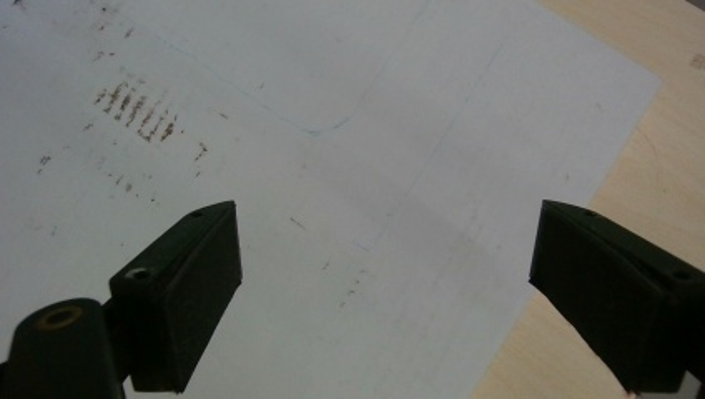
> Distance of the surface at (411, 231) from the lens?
28.1 cm.
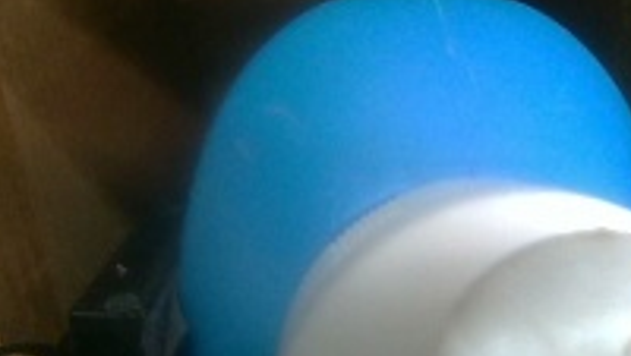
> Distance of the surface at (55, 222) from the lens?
9.2 cm.
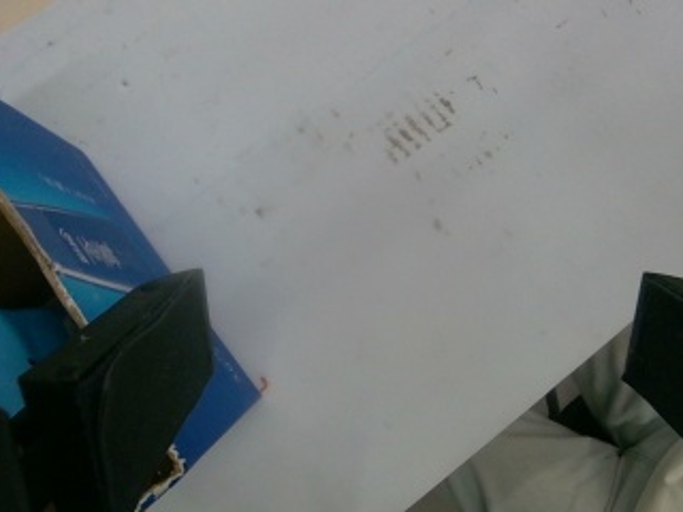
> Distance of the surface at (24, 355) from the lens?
20.9 cm.
